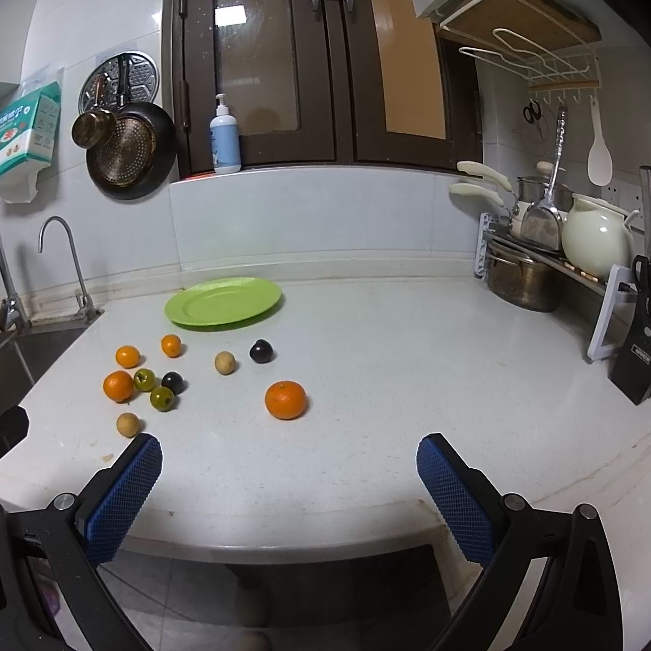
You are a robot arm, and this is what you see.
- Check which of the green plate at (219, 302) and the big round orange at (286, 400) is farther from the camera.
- The green plate is deeper.
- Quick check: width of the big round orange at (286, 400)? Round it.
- Around 4 cm, I'd say.
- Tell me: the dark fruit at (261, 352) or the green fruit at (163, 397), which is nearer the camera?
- The green fruit, by the look of it.
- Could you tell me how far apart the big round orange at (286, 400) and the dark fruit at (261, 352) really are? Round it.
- Close to 11 cm.
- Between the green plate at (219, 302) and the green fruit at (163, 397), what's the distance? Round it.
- Close to 30 cm.
